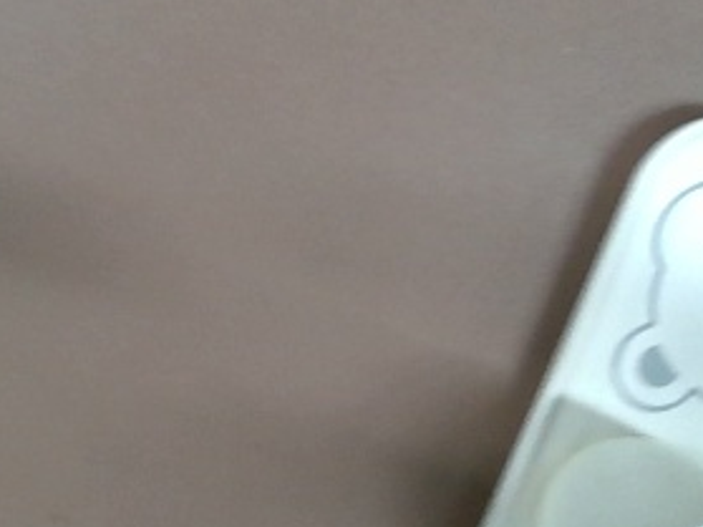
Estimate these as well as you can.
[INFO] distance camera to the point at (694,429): 13.6 inches.
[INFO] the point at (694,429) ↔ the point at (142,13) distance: 9.1 inches.
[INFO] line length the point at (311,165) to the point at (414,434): 3.9 inches.
